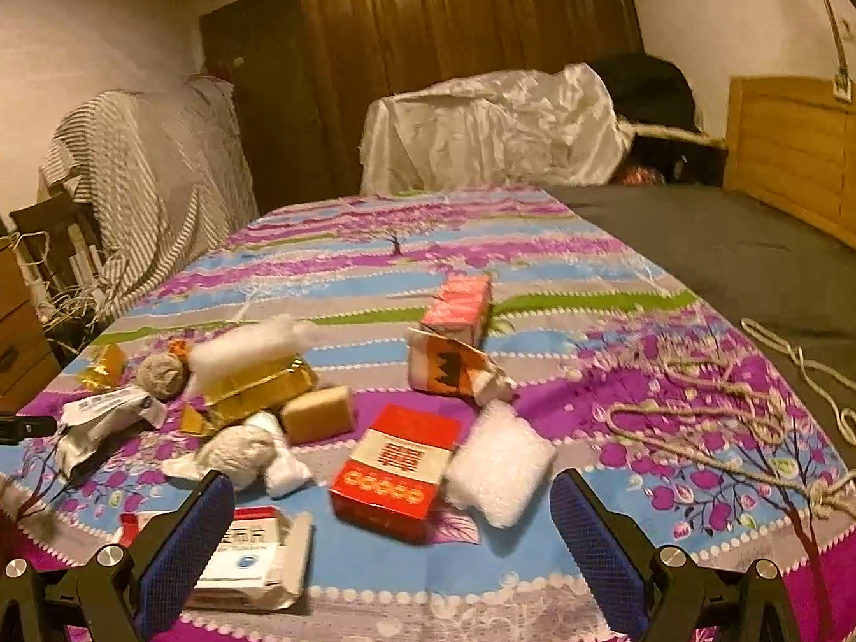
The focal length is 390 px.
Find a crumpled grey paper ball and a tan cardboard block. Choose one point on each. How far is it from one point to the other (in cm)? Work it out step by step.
Crumpled grey paper ball: pixel (240, 453), depth ≈ 23.8 cm
Tan cardboard block: pixel (320, 414), depth ≈ 28.3 cm
Offset across the image ≈ 5.1 cm
Depth offset = 28.3 - 23.8 = 4.5 cm
Distance = √(offset across the image² + depth offset²) = √(5.1² + 4.5²) = 6.8 cm
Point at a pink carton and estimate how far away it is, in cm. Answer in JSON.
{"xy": [456, 325], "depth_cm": 35.5}
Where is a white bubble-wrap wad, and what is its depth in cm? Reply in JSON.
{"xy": [498, 469], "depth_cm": 21.6}
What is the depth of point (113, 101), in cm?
106.0
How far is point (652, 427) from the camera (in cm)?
24.9
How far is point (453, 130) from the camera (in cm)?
137.5
